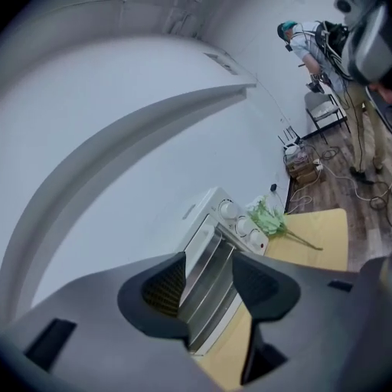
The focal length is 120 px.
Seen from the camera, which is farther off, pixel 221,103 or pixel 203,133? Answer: pixel 221,103
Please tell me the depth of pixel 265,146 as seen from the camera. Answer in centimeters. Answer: 119.8
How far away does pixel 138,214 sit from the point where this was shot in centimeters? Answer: 54.5
